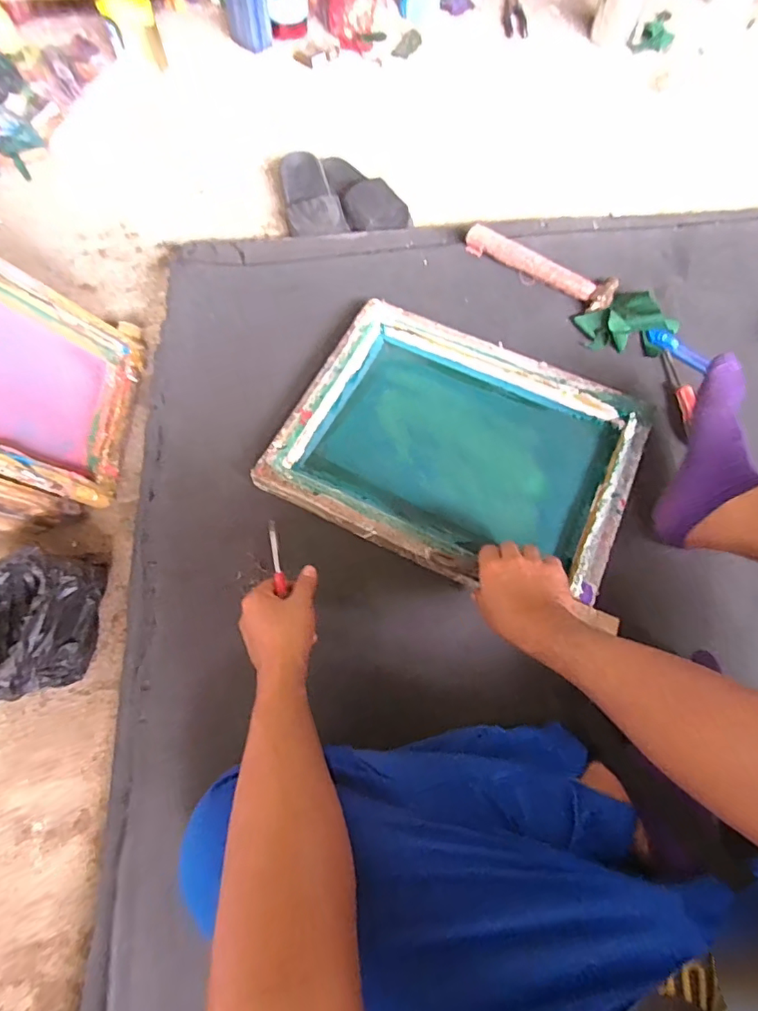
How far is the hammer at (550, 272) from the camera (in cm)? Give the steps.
Edges: (464, 237), (613, 299)
Real span parallel to the image plane: about 27.5 cm
Span in the image = sqrt((613 - 464)^2 + (299 - 237)^2) = 161 px
Focal length: about 520 px
Distance from the camera = focal length * real span / span in the image = 520 * 27.5 / 161 = 88.8 cm
